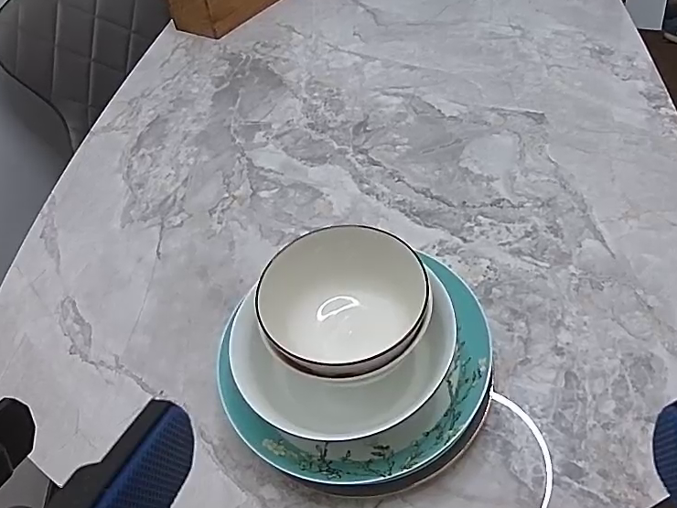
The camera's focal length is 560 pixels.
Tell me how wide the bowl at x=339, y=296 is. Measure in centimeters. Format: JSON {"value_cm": 12.0}
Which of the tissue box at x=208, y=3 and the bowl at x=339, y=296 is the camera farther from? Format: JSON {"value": "tissue box"}
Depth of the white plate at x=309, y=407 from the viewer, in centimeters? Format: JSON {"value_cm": 35.1}
